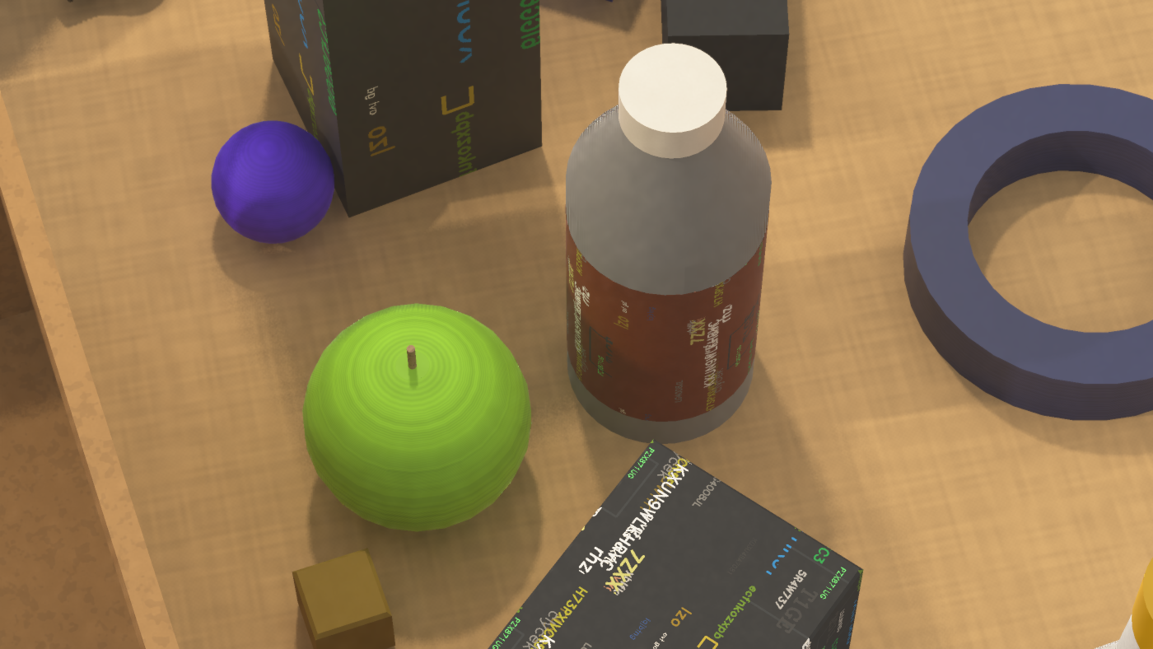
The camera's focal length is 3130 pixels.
viewer distance to the ball at column 273, row 182: 99.3cm
the ball at column 273, row 182 / the bottle at column 665, row 252 distance: 16.0cm
the cube at column 344, row 604 observed depth: 93.3cm
the point at column 91, row 190 vs the bottle at column 665, row 252 nearer camera: The bottle at column 665, row 252
estimated depth of the point at column 451, row 445: 92.4cm
farthest of the point at column 380, row 415 and the point at column 181, row 42: The point at column 181, row 42
the point at column 385, row 163 camera depth: 101.1cm
camera proximity the point at column 651, row 62 vs the point at column 123, row 35: The point at column 651, row 62
